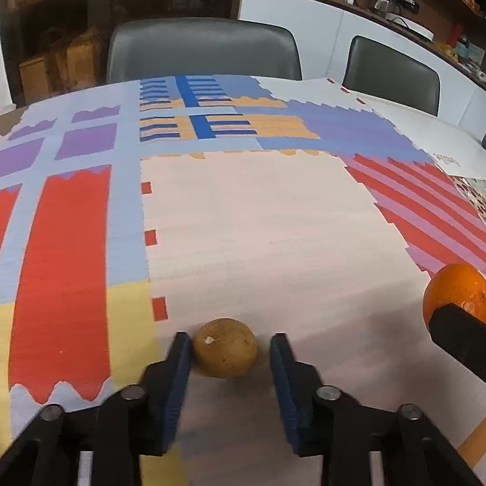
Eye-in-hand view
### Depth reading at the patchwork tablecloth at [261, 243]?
The camera is 6.8 inches from the patchwork tablecloth at [261, 243].

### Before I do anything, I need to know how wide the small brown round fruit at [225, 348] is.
roughly 1.0 inches

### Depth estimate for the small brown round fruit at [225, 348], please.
4.1 inches, roughly.

